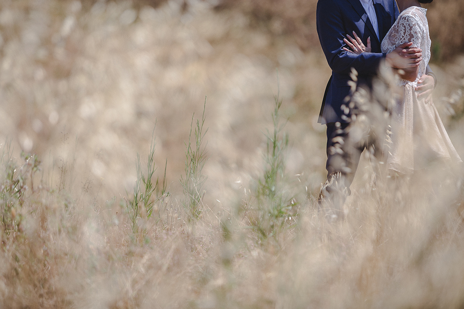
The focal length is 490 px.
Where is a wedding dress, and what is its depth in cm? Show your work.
Position in the image: (413, 111)
Endpoints: (408, 7), (420, 167)
Size in pixels = sqrt((420 - 408)^2 + (167 - 7)^2) = 160 px
True size ≈ 97.0 cm
Depth = focal length * true size / size in pixels = 490 * 97.0 / 160 = 297.1 cm
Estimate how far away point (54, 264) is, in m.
2.382
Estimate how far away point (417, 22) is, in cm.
294.6
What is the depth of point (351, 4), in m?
3.076
